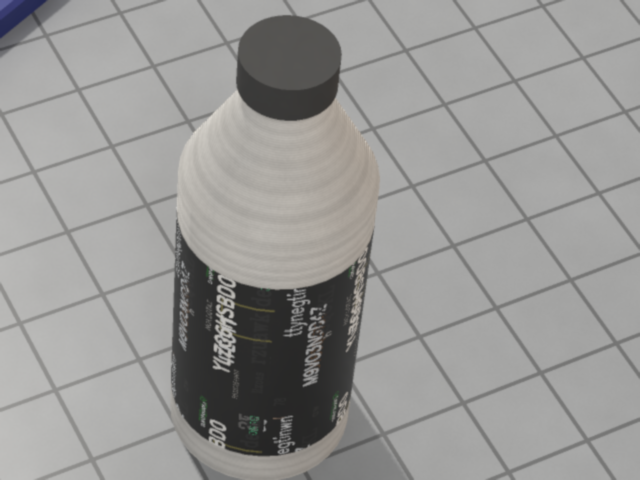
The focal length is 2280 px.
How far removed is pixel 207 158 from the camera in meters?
0.68

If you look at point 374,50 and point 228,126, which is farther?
point 374,50

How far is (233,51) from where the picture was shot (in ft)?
2.95

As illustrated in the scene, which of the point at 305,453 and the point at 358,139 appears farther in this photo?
the point at 305,453

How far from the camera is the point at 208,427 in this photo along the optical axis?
758 mm

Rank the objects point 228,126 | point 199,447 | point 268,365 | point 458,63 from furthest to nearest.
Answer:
point 458,63
point 199,447
point 268,365
point 228,126

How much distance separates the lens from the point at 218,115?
0.68m

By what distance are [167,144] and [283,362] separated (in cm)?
17.0

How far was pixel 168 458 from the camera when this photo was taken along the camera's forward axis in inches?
30.57

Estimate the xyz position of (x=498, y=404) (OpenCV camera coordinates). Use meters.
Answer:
(0.063, 0.058, 0.800)

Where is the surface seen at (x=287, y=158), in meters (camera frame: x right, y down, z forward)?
(-0.009, -0.024, 0.666)

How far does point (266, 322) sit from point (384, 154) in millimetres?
181

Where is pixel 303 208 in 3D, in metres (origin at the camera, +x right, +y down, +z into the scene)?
(-0.005, -0.009, 0.674)

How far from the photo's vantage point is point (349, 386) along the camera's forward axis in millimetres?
765

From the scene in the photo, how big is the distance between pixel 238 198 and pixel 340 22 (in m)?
0.25

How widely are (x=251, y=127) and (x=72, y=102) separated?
22.5cm

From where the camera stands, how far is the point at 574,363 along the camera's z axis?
0.81 m

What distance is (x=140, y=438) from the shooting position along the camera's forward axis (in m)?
0.78

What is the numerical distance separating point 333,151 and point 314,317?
0.201 ft

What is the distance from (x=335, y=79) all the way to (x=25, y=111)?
24.6 centimetres

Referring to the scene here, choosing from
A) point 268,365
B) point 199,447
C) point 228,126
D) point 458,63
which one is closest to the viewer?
point 228,126

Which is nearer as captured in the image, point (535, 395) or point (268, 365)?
point (268, 365)

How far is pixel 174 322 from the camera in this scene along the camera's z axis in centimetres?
74.5
